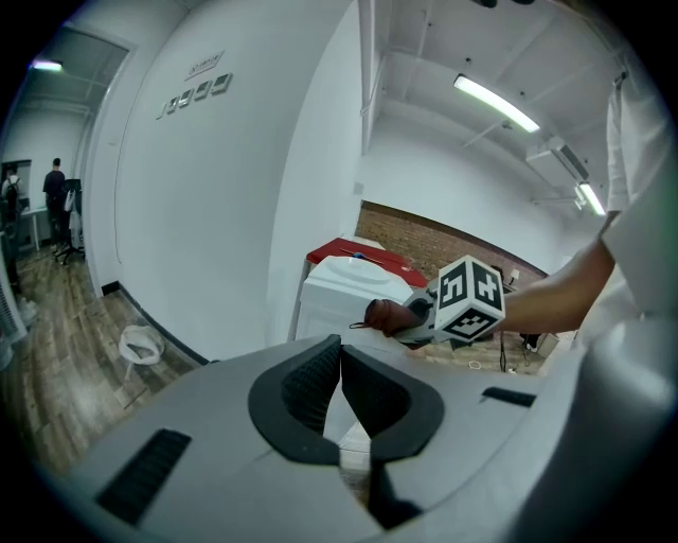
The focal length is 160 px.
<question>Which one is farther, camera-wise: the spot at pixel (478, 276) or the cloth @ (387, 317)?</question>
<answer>The cloth @ (387, 317)</answer>
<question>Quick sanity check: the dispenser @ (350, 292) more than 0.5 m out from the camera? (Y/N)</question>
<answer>N</answer>
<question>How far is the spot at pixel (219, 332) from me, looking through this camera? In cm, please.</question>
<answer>60.1 cm</answer>
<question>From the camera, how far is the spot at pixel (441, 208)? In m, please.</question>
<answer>2.435 m</answer>
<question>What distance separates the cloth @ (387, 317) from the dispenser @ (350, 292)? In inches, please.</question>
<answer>3.9 in</answer>
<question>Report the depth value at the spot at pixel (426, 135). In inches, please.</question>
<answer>84.0 in</answer>
